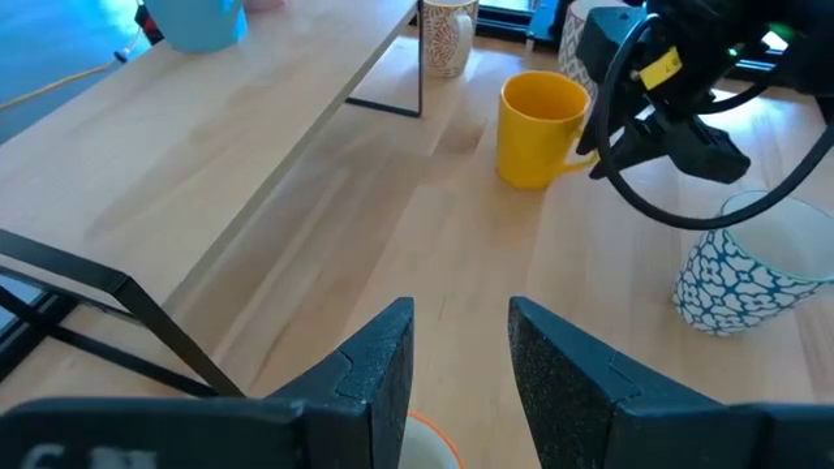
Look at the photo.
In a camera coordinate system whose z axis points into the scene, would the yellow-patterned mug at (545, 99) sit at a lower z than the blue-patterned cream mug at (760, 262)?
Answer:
no
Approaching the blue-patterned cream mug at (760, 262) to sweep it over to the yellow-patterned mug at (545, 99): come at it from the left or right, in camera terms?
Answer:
right
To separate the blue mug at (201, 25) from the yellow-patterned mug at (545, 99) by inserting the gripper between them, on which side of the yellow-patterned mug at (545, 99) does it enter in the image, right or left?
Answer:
left
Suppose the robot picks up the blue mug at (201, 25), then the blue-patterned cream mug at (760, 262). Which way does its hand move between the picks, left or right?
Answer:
right
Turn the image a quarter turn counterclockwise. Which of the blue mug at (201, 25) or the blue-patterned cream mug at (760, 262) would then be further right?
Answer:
the blue-patterned cream mug
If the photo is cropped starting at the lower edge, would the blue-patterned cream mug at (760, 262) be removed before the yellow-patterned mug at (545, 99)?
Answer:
yes
